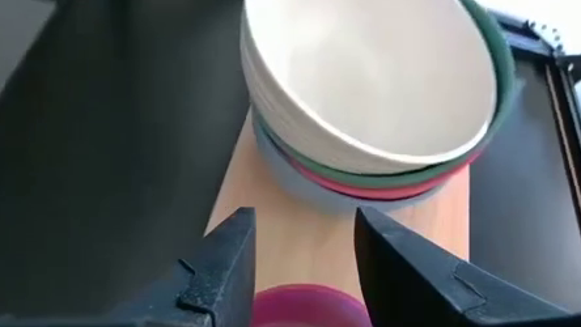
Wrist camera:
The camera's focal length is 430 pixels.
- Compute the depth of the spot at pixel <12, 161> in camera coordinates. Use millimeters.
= 424
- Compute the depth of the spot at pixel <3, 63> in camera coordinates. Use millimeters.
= 1338
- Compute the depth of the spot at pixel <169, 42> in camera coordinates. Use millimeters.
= 556
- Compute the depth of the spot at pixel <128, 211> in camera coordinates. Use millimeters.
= 427
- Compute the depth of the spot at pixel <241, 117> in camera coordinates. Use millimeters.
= 517
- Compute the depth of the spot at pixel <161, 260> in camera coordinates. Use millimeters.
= 409
